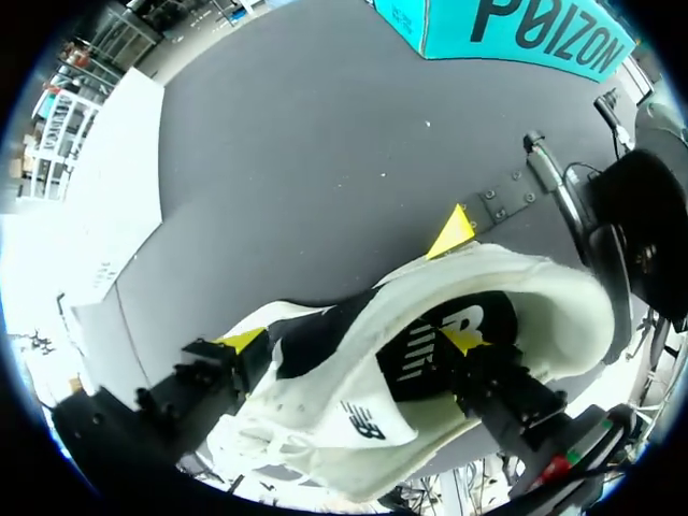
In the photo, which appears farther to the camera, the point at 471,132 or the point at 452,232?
the point at 471,132

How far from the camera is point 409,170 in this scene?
0.520ft

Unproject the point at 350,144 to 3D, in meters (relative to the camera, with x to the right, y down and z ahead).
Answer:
(0.002, -0.086, 0.166)

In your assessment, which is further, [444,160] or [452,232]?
[444,160]

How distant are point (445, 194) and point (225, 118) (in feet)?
0.766

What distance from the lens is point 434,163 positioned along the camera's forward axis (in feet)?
0.509

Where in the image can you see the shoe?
(360, 425)

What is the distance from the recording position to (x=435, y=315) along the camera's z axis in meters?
0.117

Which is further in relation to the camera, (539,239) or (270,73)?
(270,73)

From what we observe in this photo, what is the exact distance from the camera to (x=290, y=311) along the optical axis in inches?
6.35

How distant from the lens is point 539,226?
0.139 meters

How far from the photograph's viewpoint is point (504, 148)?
144 millimetres

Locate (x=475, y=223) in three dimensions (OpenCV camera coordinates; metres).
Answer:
(0.068, -0.016, 0.108)

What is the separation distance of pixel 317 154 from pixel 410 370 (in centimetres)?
16.9

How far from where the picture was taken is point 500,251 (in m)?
0.094

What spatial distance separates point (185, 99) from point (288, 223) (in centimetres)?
27.7

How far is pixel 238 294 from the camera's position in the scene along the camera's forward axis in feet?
0.595

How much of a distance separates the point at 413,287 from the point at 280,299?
120 mm
